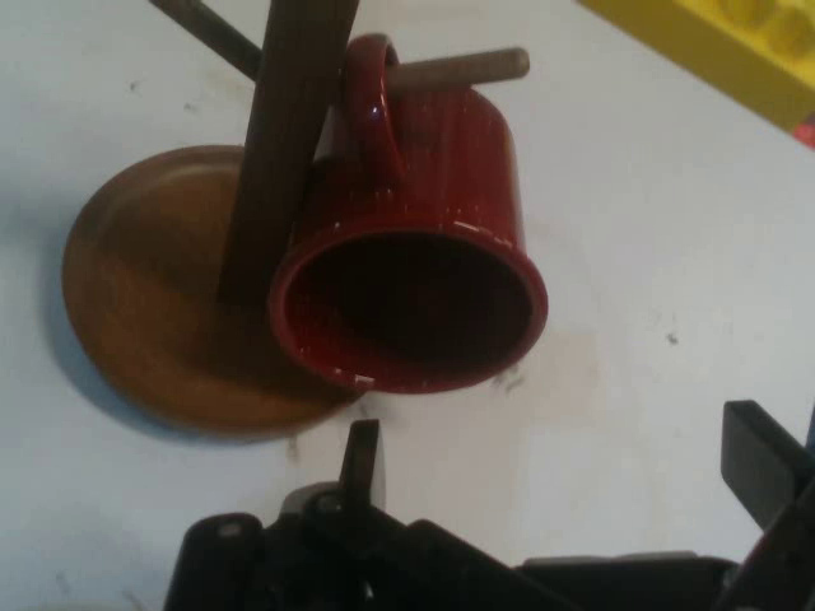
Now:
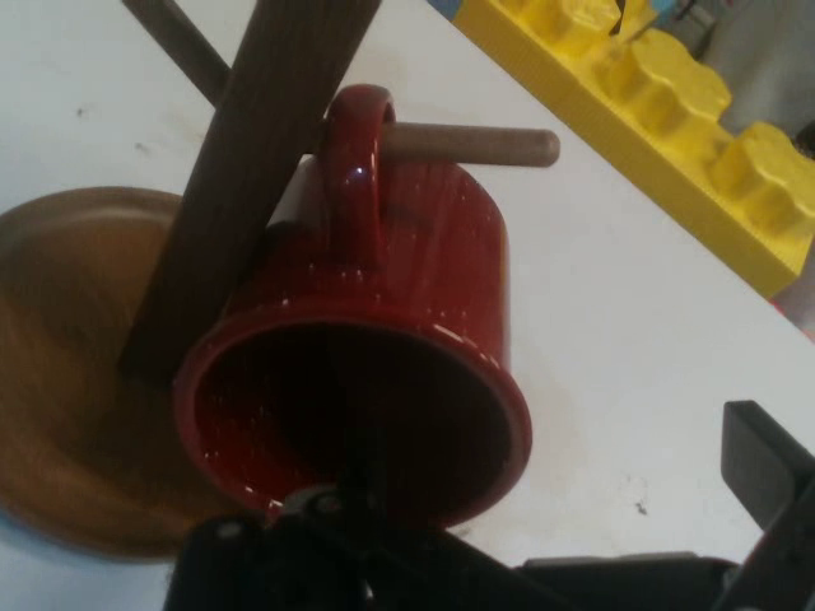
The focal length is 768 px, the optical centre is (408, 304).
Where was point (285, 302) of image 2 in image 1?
[337, 224]
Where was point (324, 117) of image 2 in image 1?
[339, 73]
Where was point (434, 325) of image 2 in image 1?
[454, 221]
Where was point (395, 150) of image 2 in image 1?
[399, 87]
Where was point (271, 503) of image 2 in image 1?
[357, 378]
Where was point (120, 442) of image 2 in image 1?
[232, 353]
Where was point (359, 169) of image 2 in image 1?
[373, 109]
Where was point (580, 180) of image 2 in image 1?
[587, 50]
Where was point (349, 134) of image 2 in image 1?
[360, 83]
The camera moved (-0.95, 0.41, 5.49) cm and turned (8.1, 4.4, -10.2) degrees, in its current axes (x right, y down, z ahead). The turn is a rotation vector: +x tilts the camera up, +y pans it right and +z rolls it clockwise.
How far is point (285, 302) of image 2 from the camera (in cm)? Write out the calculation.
Match in image 1: (337, 224)
Lens distortion: small
Corrected for the turn = (337, 224) rotated by (-8.1, -4.4, 10.2) degrees = (284, 316)
Disparity in y = 316 − 302 = 14 px
Pixels from centre = 316 − 304 = 12 px
Depth = (focal length × move down − pixels from centre × move ahead) / disparity = (768 × 0.41 − 12 × 5.49) / 14 = (314.88 − 65.88) / 14 = 249 / 14 = 17.8 cm
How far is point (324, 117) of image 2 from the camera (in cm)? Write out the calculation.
Match in image 1: (339, 73)
Lens distortion: small
Corrected for the turn = (339, 73) rotated by (-8.1, -4.4, 10.2) degrees = (314, 172)
Disparity in y = 172 − 117 = 55 px
Pixels from centre = 172 − 304 = -132 px
Depth = (focal length × move down − pixels from centre × move ahead) / disparity = (768 × 0.41 − (-132) × 5.49) / 55 = (314.88 − (-724.68)) / 55 = 1039.56 / 55 = 18.9 cm
